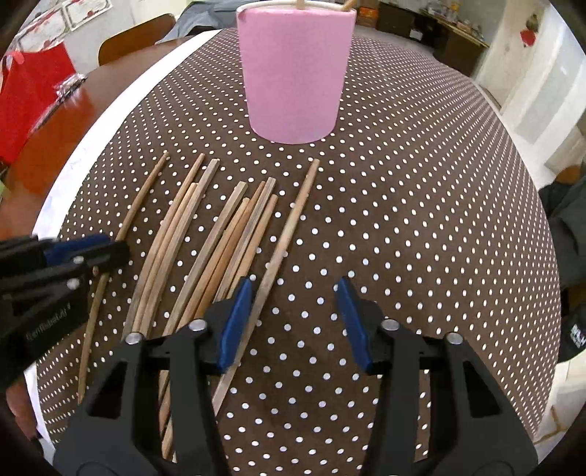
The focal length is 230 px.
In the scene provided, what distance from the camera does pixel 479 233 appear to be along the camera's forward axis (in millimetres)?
154

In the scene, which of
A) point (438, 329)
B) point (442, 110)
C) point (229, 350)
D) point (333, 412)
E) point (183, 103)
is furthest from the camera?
point (442, 110)

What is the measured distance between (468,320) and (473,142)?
23.0cm

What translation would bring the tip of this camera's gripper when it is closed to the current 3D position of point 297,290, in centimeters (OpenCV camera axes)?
(0.1, 0.2, 0.3)

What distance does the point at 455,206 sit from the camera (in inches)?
6.48

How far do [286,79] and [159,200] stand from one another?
12.8cm

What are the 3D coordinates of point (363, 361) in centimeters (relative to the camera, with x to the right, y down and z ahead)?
(2.5, 4.7, 6.6)

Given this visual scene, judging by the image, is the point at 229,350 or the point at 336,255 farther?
the point at 336,255

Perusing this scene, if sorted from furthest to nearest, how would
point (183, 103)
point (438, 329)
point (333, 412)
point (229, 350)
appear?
point (183, 103), point (438, 329), point (333, 412), point (229, 350)

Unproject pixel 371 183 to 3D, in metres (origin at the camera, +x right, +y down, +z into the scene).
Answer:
(0.061, -0.034, 0.169)

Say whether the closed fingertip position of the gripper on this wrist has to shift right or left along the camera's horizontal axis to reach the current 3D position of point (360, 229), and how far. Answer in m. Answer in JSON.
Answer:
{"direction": "right", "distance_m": 0.045}

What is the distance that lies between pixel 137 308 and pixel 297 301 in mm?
107

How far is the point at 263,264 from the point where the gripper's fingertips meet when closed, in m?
0.025

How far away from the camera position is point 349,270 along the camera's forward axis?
138 mm

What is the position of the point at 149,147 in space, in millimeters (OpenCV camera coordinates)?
(-142, -77, 182)

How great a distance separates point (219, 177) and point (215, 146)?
0.117ft

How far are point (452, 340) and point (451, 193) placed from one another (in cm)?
15.8

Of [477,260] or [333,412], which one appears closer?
[333,412]

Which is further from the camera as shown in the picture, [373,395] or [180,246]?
[180,246]

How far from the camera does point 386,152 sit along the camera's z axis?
0.186m

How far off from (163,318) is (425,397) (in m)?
0.181

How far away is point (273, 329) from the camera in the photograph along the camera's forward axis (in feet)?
0.398

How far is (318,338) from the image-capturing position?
4.70 inches

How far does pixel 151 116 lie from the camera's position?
0.205m

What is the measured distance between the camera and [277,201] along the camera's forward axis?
0.159m

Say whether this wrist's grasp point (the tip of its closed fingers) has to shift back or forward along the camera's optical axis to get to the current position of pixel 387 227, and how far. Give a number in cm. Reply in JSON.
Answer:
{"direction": "forward", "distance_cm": 2.3}

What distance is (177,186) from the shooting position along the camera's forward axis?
0.162 meters
